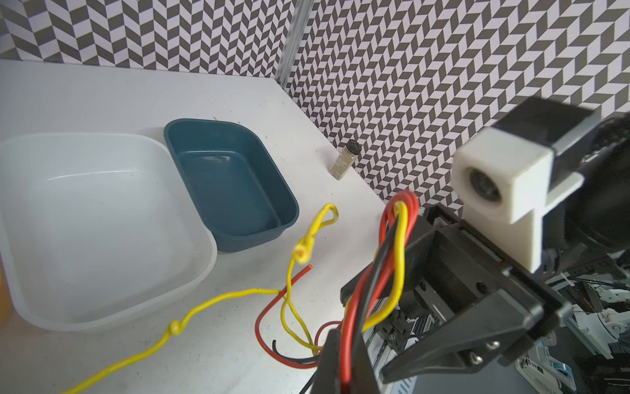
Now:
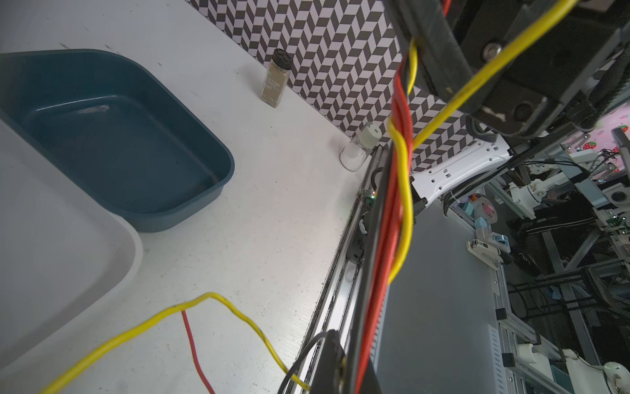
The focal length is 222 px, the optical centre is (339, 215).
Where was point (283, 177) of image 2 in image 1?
[332, 236]
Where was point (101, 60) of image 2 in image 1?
[236, 130]
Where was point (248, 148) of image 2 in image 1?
[309, 206]
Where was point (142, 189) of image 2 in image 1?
[226, 217]
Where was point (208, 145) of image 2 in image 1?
[282, 196]
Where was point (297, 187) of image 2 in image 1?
[342, 249]
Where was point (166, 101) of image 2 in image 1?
[264, 161]
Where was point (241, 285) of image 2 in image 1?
[274, 322]
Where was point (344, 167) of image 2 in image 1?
hidden
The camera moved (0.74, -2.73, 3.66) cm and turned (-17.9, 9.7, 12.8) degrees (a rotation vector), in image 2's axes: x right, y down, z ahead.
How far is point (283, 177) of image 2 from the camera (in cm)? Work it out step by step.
Match in image 1: (332, 236)
Lens distortion: small
With the camera's turn undone = (332, 236) rotated by (17.9, -9.7, -12.8) degrees = (290, 171)
Shift in x = 290 - 283 = 7 px, too small to triangulate
Depth: about 49.9 cm
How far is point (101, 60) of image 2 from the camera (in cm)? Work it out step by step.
Match in image 1: (236, 130)
Lens distortion: small, but non-square pixels can throw off triangulation
Depth: about 32.9 cm
